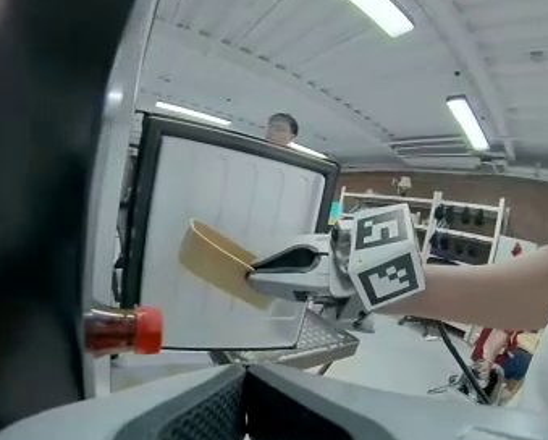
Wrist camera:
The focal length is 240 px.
How far are point x=464, y=225 and point x=340, y=345 from each other? Answer in feet. Format: JSON -> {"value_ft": 11.7}
please estimate depth for the open door at x=233, y=186
Answer in feet. Format: JSON -> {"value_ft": 1.5}
How far would I have to move to get from the open door at x=233, y=186 to point x=141, y=99 in a straight line? Answer in feet. Format: JSON -> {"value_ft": 14.6}
How far away does point x=141, y=99 sit from the point where this was shot? Answer in feet. Format: JSON -> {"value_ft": 12.2}
I want to know how far point x=406, y=123 is from the camera. Answer in feet. Format: JSON -> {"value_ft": 11.7}
distance from camera to point x=248, y=105? Answer in feet. Format: JSON -> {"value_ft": 12.9}
